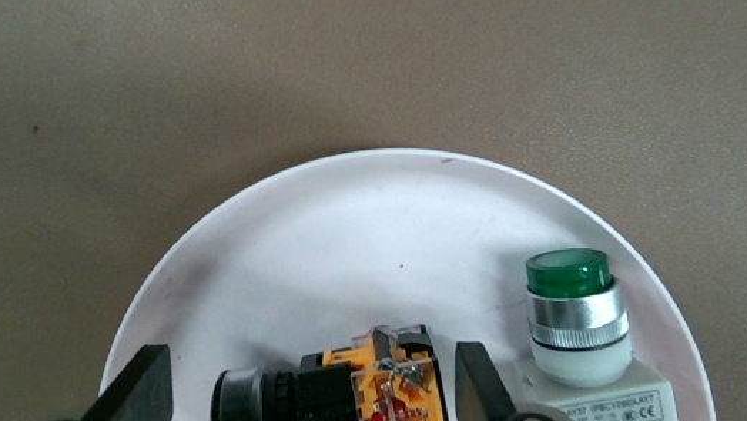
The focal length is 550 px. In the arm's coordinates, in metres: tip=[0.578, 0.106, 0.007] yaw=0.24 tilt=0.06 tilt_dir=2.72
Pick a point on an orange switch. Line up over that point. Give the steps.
Orange switch: pixel (367, 420)
Going straight down, the gripper lands at: (314, 362)
Offset right in the picture ≈ 0.015 m
Offset up in the picture ≈ -0.010 m
Picture right, in the arm's axes = (cos(yaw), sin(yaw)) = (cos(0.24), sin(0.24)) = (0.971, 0.238)
Picture up, in the arm's axes = (-sin(yaw), cos(yaw)) = (-0.238, 0.971)
Move = offset right · picture right + offset up · picture up = 0.015 · (0.971, 0.238) + (-0.010) · (-0.238, 0.971) = (0.017, -0.006) m
Target = tip + move = (0.578, 0.106) + (0.017, -0.006) = (0.595, 0.100) m
Distance to move = √(0.017² + (-0.006)²) = 0.018 m
Already lined up (within 0.02 m)? 0.018 < 0.02, so yes
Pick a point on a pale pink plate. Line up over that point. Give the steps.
Pale pink plate: pixel (318, 234)
Going straight down, the gripper lands at: (314, 362)
Offset right in the picture ≈ -0.001 m
Offset up in the picture ≈ 0.035 m
Picture right, in the arm's axes = (cos(yaw), sin(yaw)) = (cos(0.24), sin(0.24)) = (0.971, 0.238)
Picture up, in the arm's axes = (-sin(yaw), cos(yaw)) = (-0.238, 0.971)
Move = offset right · picture right + offset up · picture up = -0.001 · (0.971, 0.238) + 0.035 · (-0.238, 0.971) = (-0.009, 0.034) m
Target = tip + move = (0.578, 0.106) + (-0.009, 0.034) = (0.569, 0.140) m
Distance to move = √((-0.009)² + 0.034²) = 0.035 m
Already lined up (within 0.02 m)? 0.035 ≥ 0.02, so no
